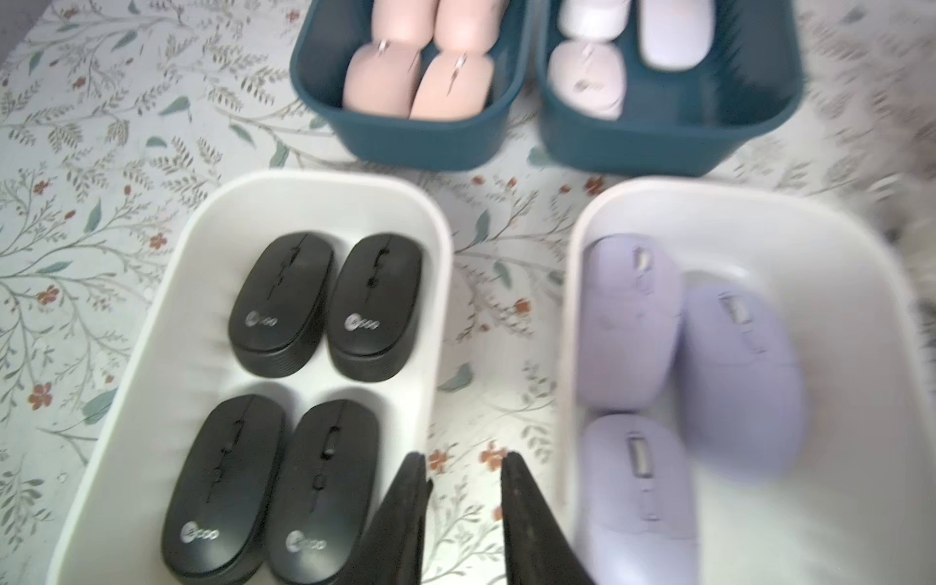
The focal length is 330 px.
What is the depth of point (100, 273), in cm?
27.4
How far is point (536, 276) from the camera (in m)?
0.254
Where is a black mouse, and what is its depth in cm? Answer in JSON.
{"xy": [212, 539], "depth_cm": 18.7}
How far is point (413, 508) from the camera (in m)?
0.077
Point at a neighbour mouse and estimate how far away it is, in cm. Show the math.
Pixel: (372, 311)
Edge pixels: (332, 300), (418, 314)
Size in the image = sqrt((418 - 332)^2 + (314 - 300)^2) = 87 px
Actual size: about 6.0 cm
Distance from the camera = focal length * actual size / size in the image = 330 * 6.0 / 87 = 22.8 cm
